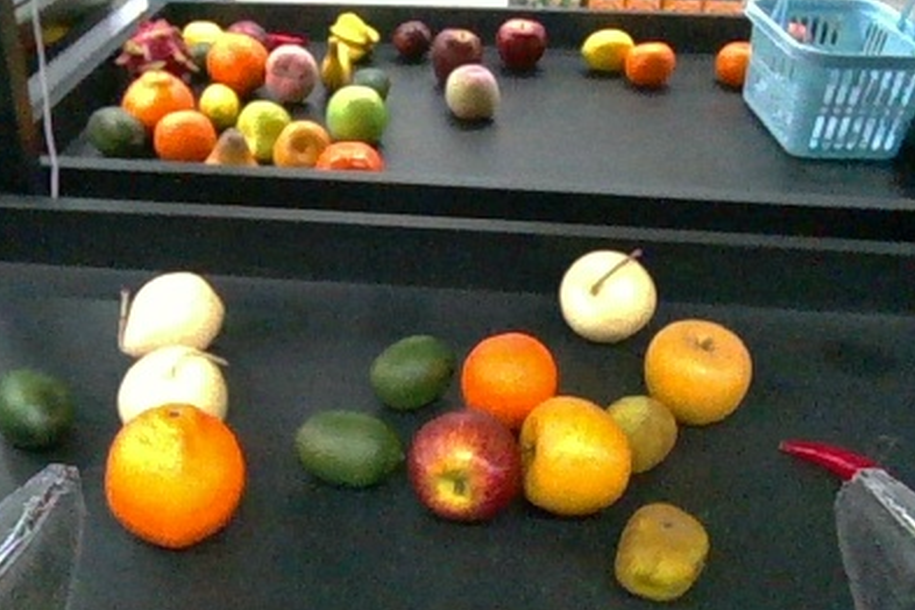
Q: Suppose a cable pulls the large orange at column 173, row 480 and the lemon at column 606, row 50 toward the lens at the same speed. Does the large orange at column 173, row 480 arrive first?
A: Yes.
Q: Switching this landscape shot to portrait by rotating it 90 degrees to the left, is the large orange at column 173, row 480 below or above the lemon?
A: Below.
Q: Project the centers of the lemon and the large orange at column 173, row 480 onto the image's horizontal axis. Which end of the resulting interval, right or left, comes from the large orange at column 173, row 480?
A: Left.
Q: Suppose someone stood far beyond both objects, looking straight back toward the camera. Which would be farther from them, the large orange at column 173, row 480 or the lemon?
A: The large orange.
